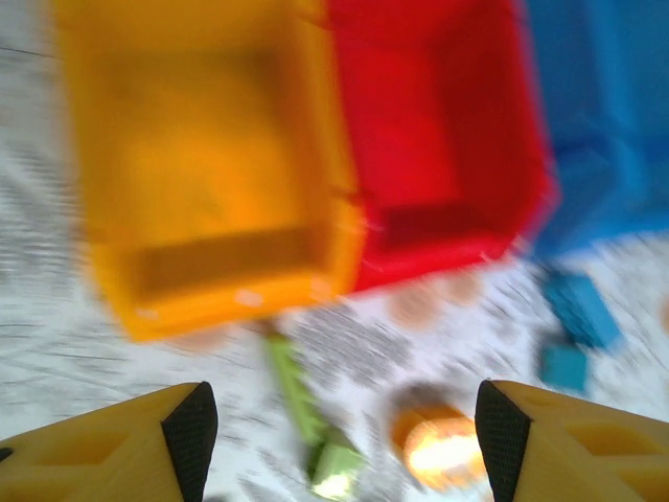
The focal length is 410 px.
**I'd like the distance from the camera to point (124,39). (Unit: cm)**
22.5 cm from the camera.

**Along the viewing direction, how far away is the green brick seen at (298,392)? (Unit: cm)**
23.9 cm, roughly.

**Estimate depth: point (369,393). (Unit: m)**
Its depth is about 0.278 m.

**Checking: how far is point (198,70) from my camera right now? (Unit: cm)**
Looks like 25.3 cm.

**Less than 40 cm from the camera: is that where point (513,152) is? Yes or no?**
Yes

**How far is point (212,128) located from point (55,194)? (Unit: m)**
Roughly 0.097 m.

